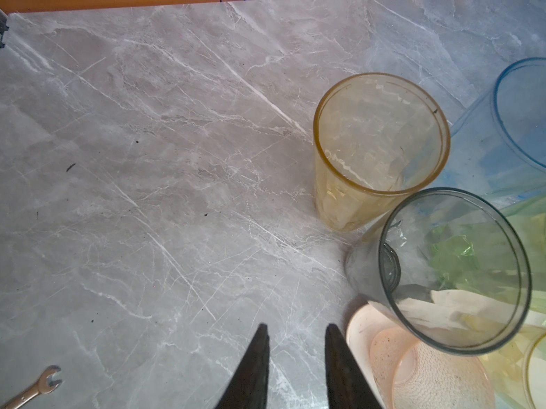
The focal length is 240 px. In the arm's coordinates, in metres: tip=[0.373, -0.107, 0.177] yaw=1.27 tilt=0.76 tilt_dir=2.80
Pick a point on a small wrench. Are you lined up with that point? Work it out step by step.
Small wrench: at (26, 394)
Spot straight below the gripper: (290, 303)
Offset right in the picture: about -0.251 m
Offset up in the picture: about -0.074 m
Picture right, in the arm's axes = (cos(yaw), sin(yaw)) = (cos(1.27), sin(1.27)) = (0.296, 0.955)
Picture up, in the arm's axes = (-sin(yaw), cos(yaw)) = (-0.955, 0.296)
Move = offset right * picture right + offset up * picture up = -0.251 * (0.296, 0.955) + (-0.074) * (-0.955, 0.296) = (-0.004, -0.262) m
Goal = tip + move = (0.373, -0.107) + (-0.004, -0.262) = (0.369, -0.369) m
Length of the move = sqrt((-0.004)^2 + (-0.262)^2) = 0.262 m
Lined up (within 0.02 m)? 0.262 >= 0.02, so no
